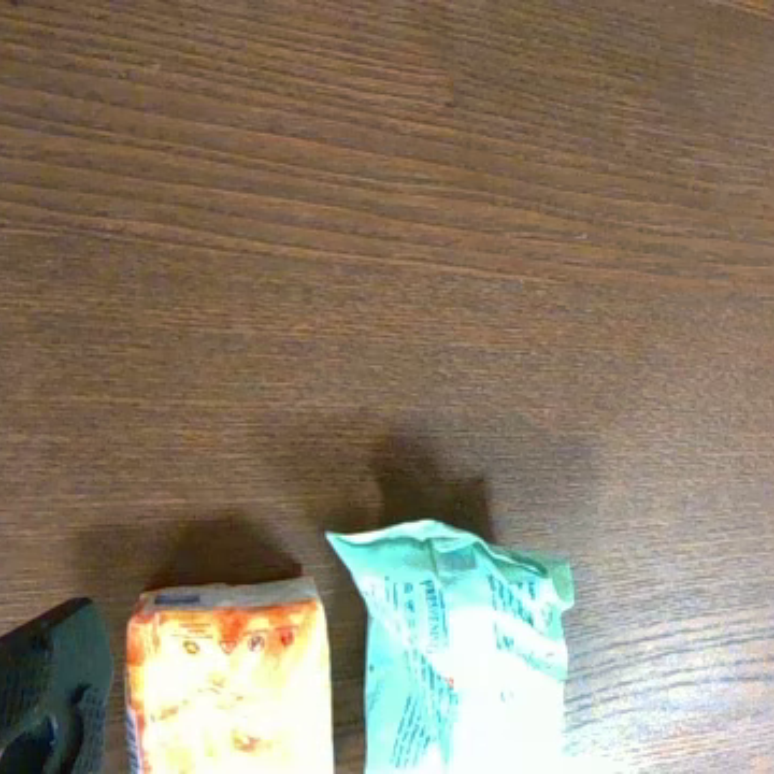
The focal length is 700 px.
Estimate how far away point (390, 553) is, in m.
0.196
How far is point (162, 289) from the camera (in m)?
0.198
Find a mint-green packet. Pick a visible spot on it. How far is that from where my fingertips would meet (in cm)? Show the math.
Where the fingertips would meet: at (448, 635), depth ≈ 9.5 cm
Mint-green packet: at (465, 598), depth ≈ 19.2 cm
Forward = object depth - fingertip depth = 19.2 - 9.5 = 9.7 cm
Right of the fingertips ≈ 0.4 cm
Down from the fingertips ≈ 2.4 cm
Total distance = sqrt(forward^2 + right^2 + down^2) = sqrt(9.7^2 + 0.4^2 + 2.4^2) = 10.0 cm
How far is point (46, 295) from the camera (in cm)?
18.9
